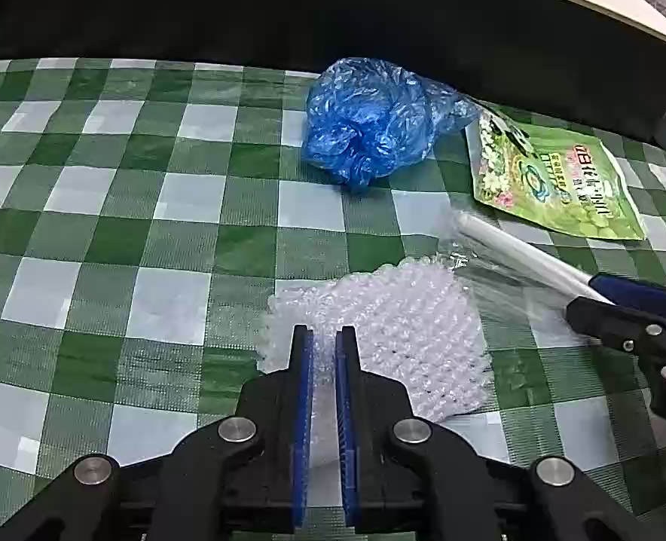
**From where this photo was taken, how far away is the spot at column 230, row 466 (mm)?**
Depth: 70 mm.

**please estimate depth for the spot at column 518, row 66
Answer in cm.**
27.0 cm.

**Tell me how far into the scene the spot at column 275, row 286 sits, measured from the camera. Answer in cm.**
About 19.1 cm.

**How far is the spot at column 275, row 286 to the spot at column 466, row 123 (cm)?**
roughly 14.6 cm

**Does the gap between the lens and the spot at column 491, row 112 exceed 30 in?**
No

